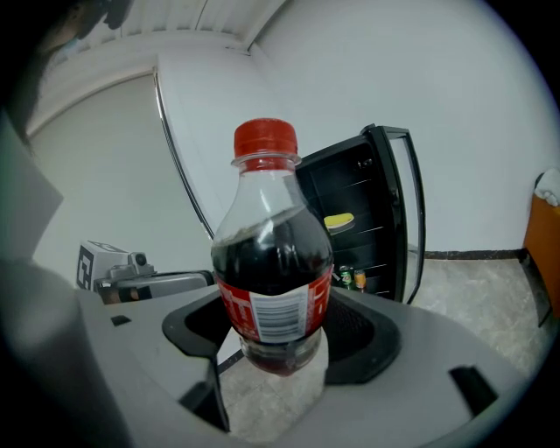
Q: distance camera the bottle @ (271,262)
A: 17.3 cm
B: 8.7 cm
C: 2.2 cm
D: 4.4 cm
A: D
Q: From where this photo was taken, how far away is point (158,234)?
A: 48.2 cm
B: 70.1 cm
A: B
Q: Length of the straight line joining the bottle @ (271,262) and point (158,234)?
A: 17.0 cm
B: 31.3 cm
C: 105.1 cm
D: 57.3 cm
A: C
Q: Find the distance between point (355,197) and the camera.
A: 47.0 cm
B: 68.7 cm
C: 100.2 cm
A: B
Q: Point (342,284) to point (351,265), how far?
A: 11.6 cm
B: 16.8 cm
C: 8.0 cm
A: B
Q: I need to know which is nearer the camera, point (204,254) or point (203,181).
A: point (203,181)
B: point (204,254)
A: A
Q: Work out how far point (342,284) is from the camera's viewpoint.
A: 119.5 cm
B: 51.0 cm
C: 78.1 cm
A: C
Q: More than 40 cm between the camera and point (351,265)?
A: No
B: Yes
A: B
